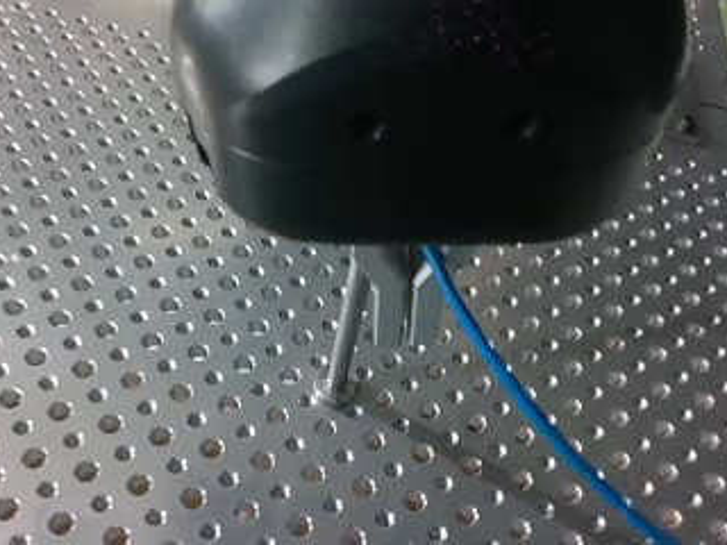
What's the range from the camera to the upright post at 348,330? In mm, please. 251 mm
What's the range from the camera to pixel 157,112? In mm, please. 383 mm
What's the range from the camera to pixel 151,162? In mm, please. 358 mm
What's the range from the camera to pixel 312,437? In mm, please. 271 mm
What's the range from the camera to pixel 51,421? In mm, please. 260 mm
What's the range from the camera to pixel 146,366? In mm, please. 281 mm
